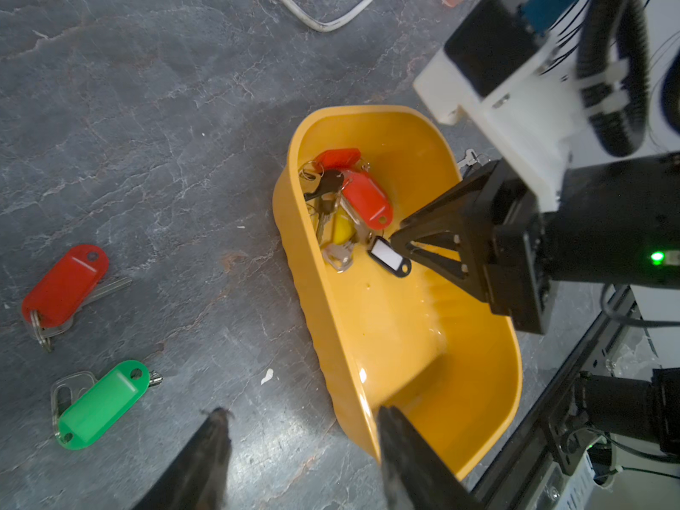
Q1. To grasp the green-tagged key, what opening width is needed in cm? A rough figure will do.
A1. 2 centimeters

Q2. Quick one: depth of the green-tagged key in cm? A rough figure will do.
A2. 16 centimeters

